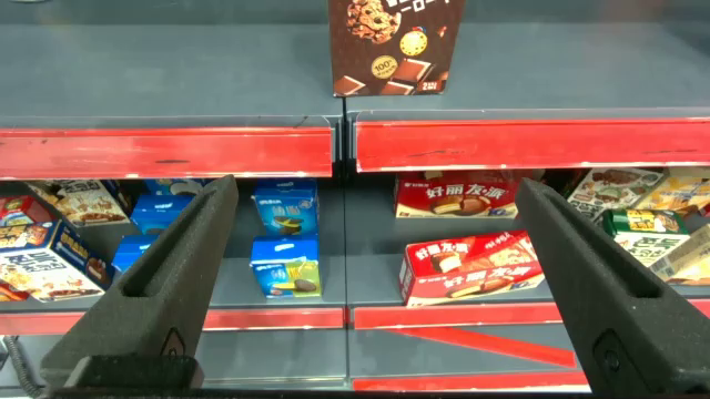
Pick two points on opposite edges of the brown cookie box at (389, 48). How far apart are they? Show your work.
True size ≈ 9.6 cm
Opposite edges: (331, 48), (454, 48)
Apparent size = 454 - 331 = 123 px
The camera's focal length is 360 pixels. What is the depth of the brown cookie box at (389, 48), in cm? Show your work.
Depth = focal length · true size / apparent size = 360 · 9.6 / 123 = 28.1 cm
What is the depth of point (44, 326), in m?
0.60
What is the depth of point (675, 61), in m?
0.33
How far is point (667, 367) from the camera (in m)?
0.06
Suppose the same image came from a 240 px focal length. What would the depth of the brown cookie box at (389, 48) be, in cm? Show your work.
Depth = focal length · true size / apparent size = 240 · 9.6 / 123 = 18.7 cm
